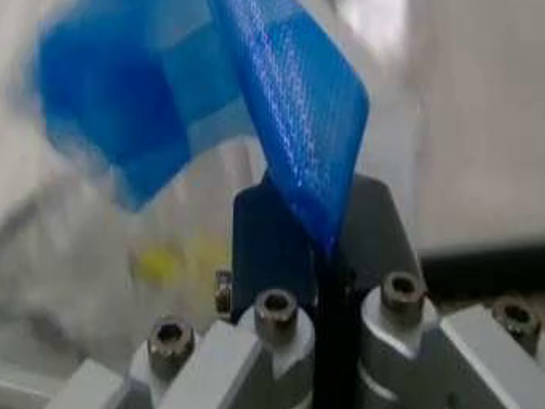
**Is point 528,222 nearer the camera than point 369,10 is? Write 1 for yes and 0 for no.**
0

**Can you tell how far point 509,214 is from the camera (inches)? Digits only.**
19.7

**Distance between point 413,88 and point 445,158 please
[inches] Digits only.**
2.4

